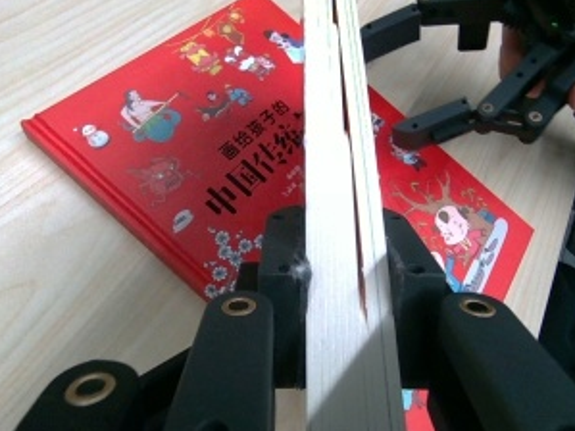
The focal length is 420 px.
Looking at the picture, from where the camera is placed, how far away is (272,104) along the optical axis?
0.241 m

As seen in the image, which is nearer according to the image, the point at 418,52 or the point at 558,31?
the point at 558,31

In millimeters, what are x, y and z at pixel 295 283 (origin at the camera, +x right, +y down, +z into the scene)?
(1, 13, 77)

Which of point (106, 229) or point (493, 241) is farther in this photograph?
point (493, 241)

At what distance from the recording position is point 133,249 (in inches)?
7.70

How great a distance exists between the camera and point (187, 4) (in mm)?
268

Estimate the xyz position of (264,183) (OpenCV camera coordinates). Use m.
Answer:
(-0.012, -0.017, 0.219)

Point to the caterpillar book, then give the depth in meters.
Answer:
[341, 220], 0.093 meters

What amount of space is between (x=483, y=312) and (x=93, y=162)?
0.181 m

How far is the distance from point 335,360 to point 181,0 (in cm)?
26.6

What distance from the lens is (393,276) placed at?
8.1cm

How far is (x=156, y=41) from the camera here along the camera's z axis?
0.248 meters

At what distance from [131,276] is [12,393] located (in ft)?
0.201

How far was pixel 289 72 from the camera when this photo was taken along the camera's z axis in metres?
0.256

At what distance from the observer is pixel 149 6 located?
257 millimetres

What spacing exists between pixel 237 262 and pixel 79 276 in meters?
0.069

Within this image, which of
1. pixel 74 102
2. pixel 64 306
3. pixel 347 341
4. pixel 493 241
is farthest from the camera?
pixel 493 241

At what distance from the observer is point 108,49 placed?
23.5cm

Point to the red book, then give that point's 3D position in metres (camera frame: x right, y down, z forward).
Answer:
(206,174), at (-0.041, -0.021, 0.211)
